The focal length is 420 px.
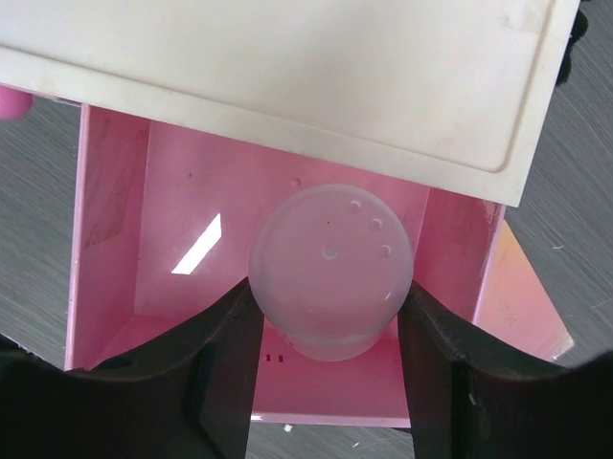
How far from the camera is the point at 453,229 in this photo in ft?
0.604

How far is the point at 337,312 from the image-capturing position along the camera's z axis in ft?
0.374

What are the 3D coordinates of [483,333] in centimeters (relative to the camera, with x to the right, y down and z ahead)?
(4.0, 2.3, 8.9)

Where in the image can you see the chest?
(301,67)

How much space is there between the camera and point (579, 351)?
1.458 ft

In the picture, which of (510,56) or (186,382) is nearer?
(186,382)

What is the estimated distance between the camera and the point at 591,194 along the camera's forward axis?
0.410 meters

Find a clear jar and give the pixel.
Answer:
(329, 244)

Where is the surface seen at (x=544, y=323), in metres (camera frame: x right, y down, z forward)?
(0.258, 0.102, 0.428)

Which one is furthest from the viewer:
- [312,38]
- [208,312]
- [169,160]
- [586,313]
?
[586,313]

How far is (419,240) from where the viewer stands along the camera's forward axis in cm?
22.3

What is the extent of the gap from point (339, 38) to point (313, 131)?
0.099 feet

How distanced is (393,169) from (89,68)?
9.7cm

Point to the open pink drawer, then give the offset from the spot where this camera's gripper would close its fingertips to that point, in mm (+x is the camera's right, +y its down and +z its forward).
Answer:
(110, 230), offset (-83, -19, 14)

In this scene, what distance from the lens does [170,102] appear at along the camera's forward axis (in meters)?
0.128

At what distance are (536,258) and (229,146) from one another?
1.175 ft

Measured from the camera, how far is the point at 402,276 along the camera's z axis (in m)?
0.117

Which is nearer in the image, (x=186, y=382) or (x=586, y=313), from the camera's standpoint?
(x=186, y=382)

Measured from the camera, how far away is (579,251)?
16.57 inches

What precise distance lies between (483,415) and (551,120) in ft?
1.376
